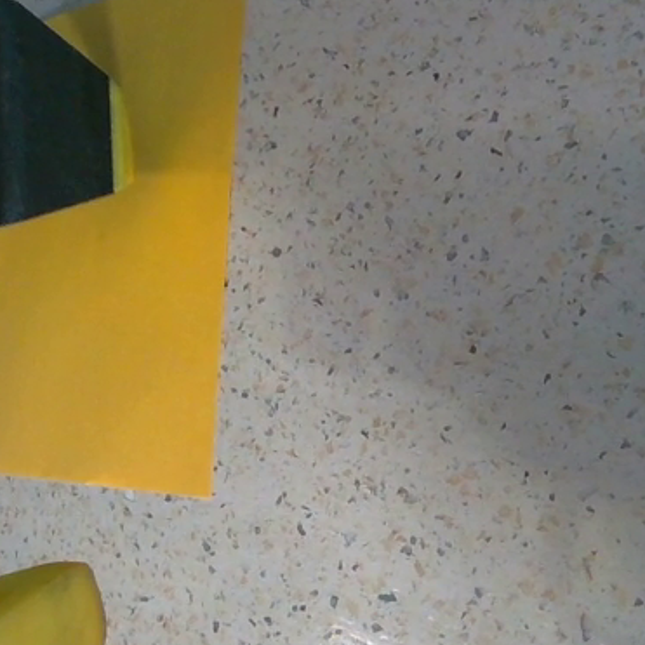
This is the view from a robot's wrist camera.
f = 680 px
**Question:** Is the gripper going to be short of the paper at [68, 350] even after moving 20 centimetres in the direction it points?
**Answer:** nope

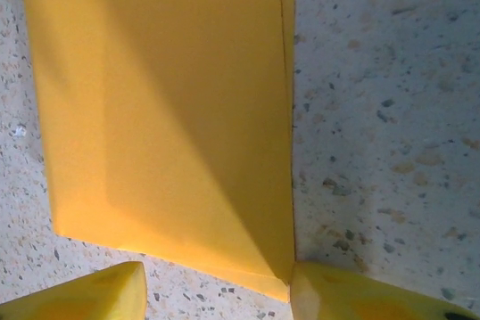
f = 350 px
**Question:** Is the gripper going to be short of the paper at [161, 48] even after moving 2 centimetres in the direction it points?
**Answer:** yep

